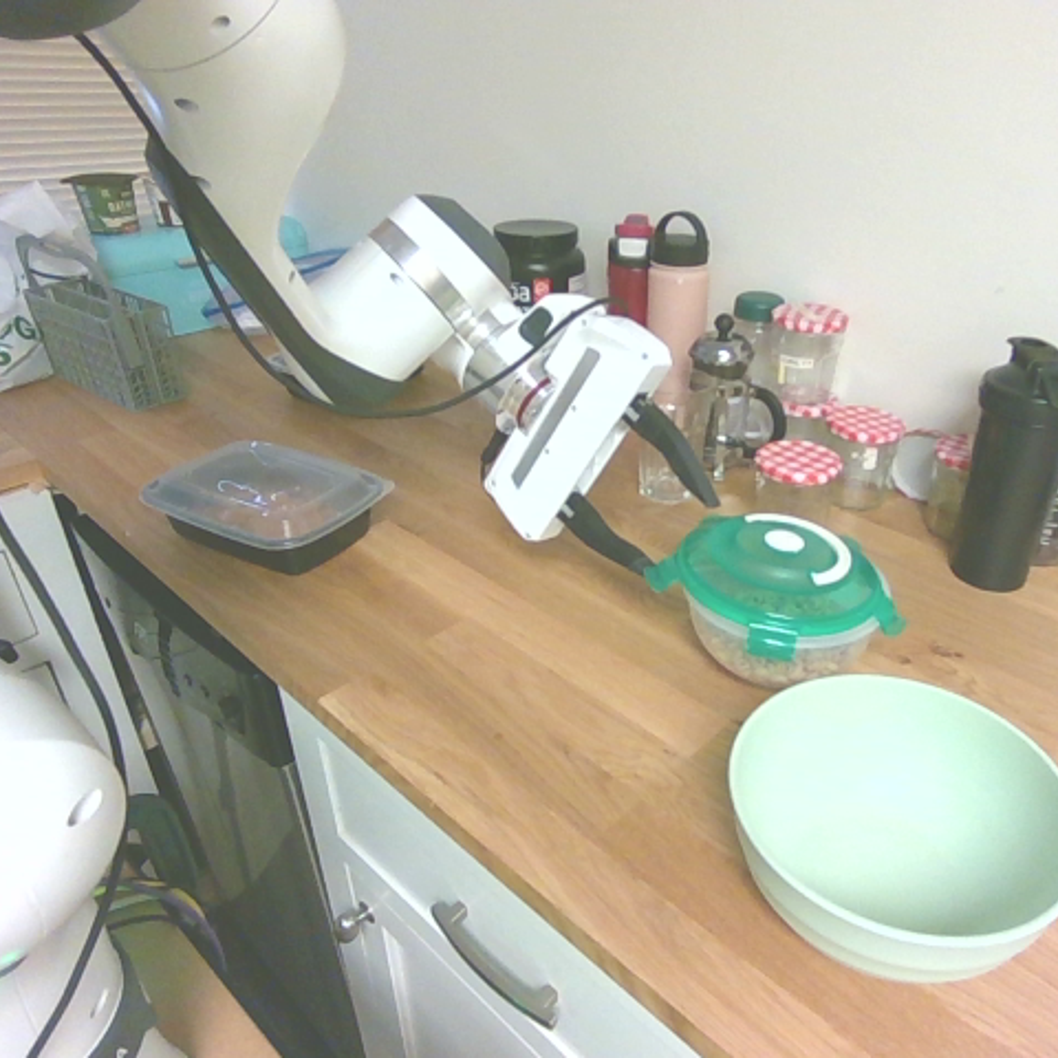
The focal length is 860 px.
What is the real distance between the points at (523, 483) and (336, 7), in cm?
36.4
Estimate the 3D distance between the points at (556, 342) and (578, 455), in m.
0.09
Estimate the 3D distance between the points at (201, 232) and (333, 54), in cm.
12.5
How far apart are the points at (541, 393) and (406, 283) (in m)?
0.13
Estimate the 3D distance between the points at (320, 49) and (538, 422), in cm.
31.9
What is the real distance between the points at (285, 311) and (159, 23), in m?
0.19
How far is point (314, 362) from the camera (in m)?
0.60
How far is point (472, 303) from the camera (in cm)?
65.0
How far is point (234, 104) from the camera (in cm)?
42.7
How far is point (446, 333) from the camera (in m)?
0.65
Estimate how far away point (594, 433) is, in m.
0.67
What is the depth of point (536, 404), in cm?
69.2
